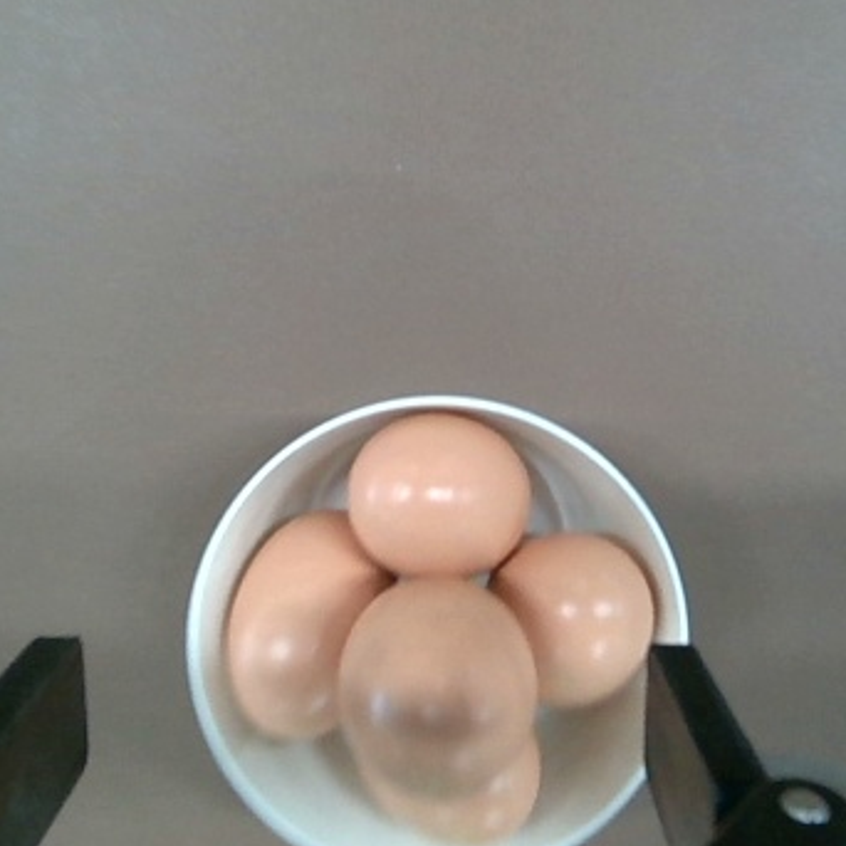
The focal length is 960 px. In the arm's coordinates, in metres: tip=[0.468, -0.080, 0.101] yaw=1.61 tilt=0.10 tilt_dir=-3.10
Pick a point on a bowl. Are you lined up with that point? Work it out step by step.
Bowl: pixel (300, 787)
Spot straight below the gripper: (386, 575)
Offset right in the picture: about -0.023 m
Offset up in the picture: about -0.058 m
Picture right, in the arm's axes = (cos(yaw), sin(yaw)) = (cos(1.61), sin(1.61)) = (-0.039, 0.999)
Picture up, in the arm's axes = (-sin(yaw), cos(yaw)) = (-0.999, -0.039)
Move = offset right * picture right + offset up * picture up = -0.023 * (-0.039, 0.999) + (-0.058) * (-0.999, -0.039) = (0.059, -0.021) m
Goal = tip + move = (0.468, -0.080) + (0.059, -0.021) = (0.527, -0.101) m
Distance to move = sqrt(0.059^2 + (-0.021)^2) = 0.063 m
Lined up (within 0.02 m)? 0.063 >= 0.02, so no
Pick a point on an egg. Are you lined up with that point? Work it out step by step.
Egg: pixel (307, 585)
Spot straight below the gripper: (386, 575)
Offset right in the picture: about -0.019 m
Offset up in the picture: about -0.006 m
Picture right, in the arm's axes = (cos(yaw), sin(yaw)) = (cos(1.61), sin(1.61)) = (-0.039, 0.999)
Picture up, in the arm's axes = (-sin(yaw), cos(yaw)) = (-0.999, -0.039)
Move = offset right * picture right + offset up * picture up = -0.019 * (-0.039, 0.999) + (-0.006) * (-0.999, -0.039) = (0.007, -0.019) m
Goal = tip + move = (0.468, -0.080) + (0.007, -0.019) = (0.475, -0.099) m
Distance to move = sqrt(0.007^2 + (-0.019)^2) = 0.02025 m
Lined up (within 0.02 m)? 0.02025 >= 0.02, so no
